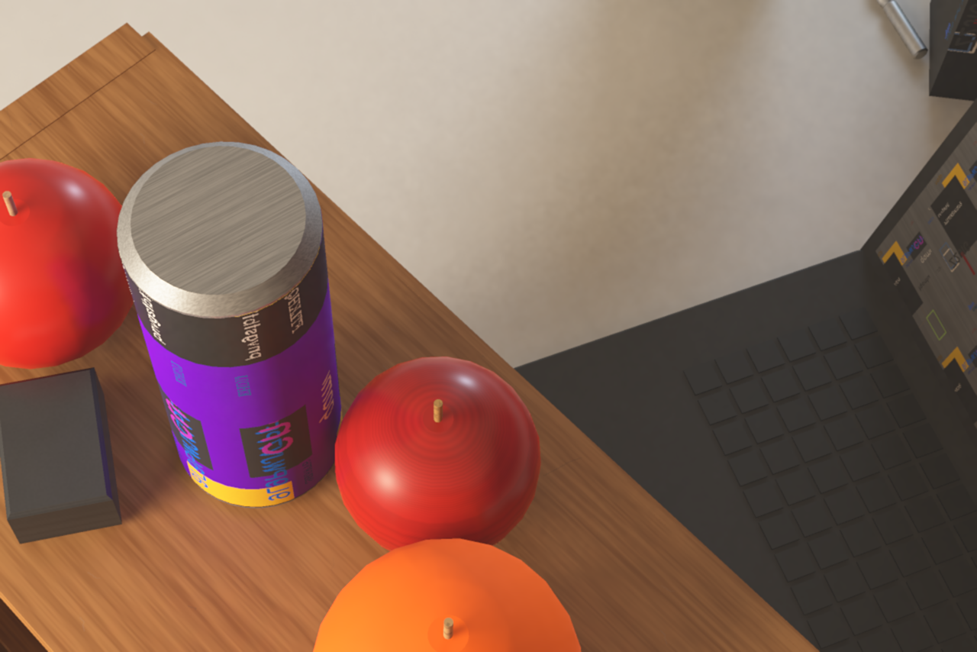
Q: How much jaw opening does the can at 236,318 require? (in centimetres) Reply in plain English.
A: Somewhere near 5.1 centimetres.
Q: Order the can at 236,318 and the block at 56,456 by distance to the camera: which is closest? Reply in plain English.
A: The can, by the look of it.
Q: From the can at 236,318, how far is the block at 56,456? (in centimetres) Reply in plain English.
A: 12.4 centimetres or so.
